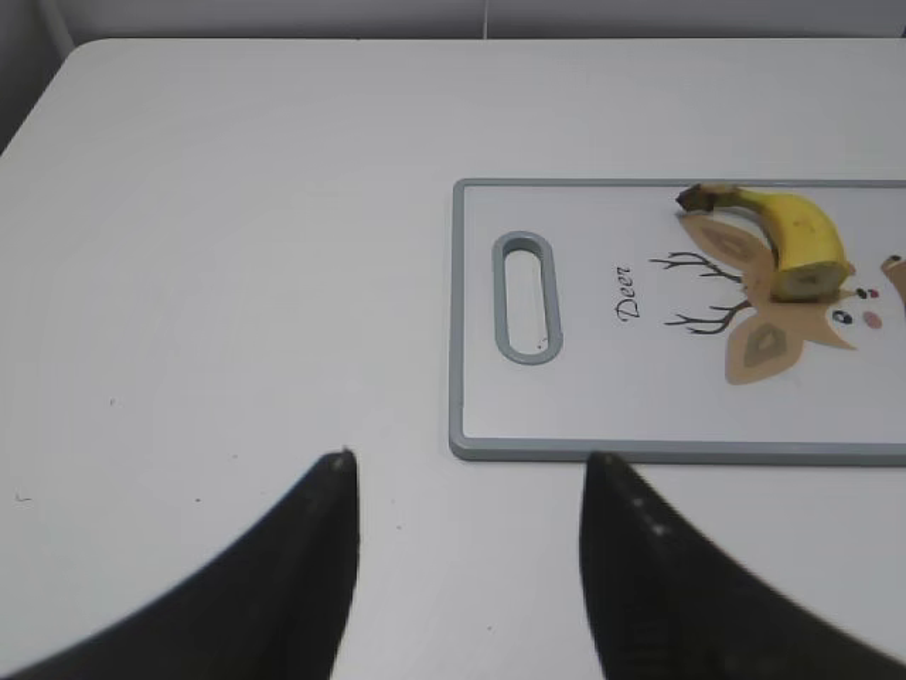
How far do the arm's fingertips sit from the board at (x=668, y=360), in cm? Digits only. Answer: 31.3
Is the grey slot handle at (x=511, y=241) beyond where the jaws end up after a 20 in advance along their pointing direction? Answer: no
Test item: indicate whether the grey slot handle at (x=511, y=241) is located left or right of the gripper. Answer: right
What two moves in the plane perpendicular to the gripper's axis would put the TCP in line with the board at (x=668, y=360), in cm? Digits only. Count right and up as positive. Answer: 12.0, -9.4
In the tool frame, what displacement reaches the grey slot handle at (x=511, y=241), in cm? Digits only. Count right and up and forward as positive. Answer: 3.3, -4.4, 36.1
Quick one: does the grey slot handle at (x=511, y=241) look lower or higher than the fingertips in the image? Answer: higher
